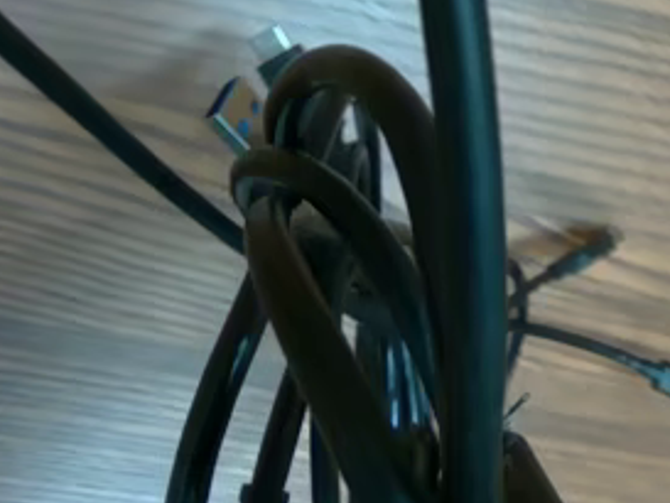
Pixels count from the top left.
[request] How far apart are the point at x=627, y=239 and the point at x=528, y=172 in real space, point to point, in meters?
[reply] I get 0.051m.
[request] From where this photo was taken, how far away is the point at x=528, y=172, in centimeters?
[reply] Somewhere near 28.5cm.
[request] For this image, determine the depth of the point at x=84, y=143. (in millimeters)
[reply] Around 256mm.
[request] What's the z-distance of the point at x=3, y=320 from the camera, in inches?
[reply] The depth is 10.4in.
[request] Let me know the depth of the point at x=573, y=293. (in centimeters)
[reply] Roughly 30.0cm.
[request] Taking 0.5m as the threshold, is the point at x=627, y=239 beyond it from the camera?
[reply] Nope
